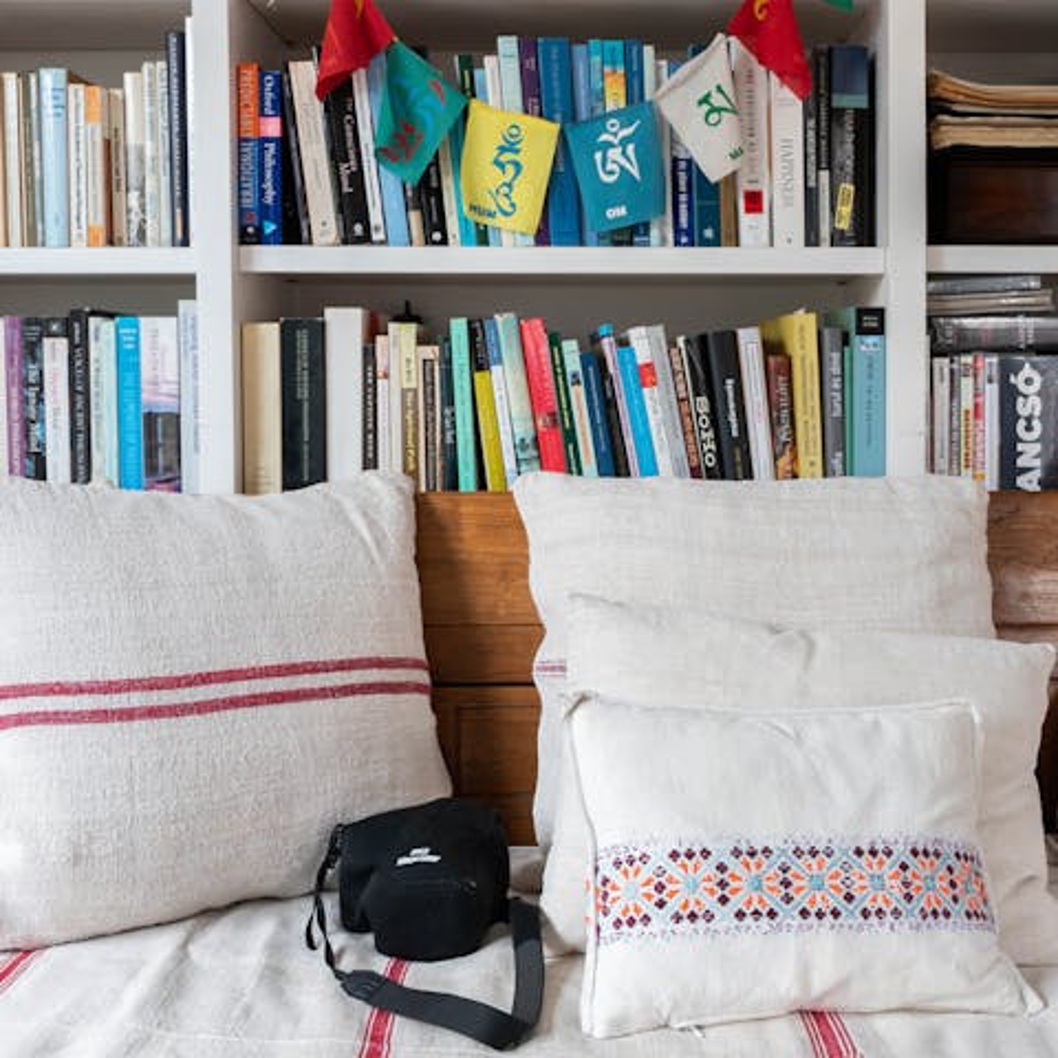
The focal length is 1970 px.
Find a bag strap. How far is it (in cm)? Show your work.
Pixel: (444, 1001)
Opposite edges: (305, 933), (541, 1008)
Span in the image = √((541 − 305)² + (1008 − 933)²) = 248 px
Physical span ≈ 22.2 cm
Depth = focal length × physical span ÷ span in the image = 1970 × 22.2 ÷ 248 = 176.3 cm
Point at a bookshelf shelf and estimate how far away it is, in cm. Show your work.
Pixel: (554, 261)
Opposite edges: (241, 261), (884, 265)
Span in the image = √((884 − 241)² + (265 − 261)²) = 643 px
Physical span ≈ 73.7 cm
Depth = focal length × physical span ÷ span in the image = 1970 × 73.7 ÷ 643 = 225.8 cm
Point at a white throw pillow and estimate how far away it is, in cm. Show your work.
Pixel: (752, 558)
Opposite edges: (532, 580), (986, 536)
Span in the image = √((986 − 532)² + (580 − 536)²) = 456 px
Physical span ≈ 47.8 cm
Depth = focal length × physical span ÷ span in the image = 1970 × 47.8 ÷ 456 = 206.5 cm
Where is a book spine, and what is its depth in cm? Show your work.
Pixel: (181, 135)
Opposite edges: (179, 31), (181, 245)
Span in the image = √((181 − 179)² + (245 − 31)²) = 214 px
Physical span ≈ 24.3 cm
Depth = focal length × physical span ÷ span in the image = 1970 × 24.3 ÷ 214 = 223.7 cm
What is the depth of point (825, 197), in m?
2.277
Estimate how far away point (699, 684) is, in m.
1.912
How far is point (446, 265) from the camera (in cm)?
225.7
